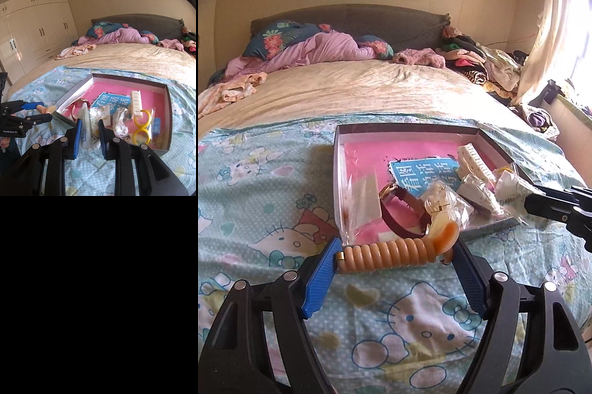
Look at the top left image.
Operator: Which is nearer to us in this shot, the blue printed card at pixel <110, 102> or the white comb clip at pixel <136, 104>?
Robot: the white comb clip
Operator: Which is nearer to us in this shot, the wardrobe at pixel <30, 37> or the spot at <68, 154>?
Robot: the spot at <68, 154>
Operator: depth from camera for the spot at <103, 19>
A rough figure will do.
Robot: ~1.62 metres
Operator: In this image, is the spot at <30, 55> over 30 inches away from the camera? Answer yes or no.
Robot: yes
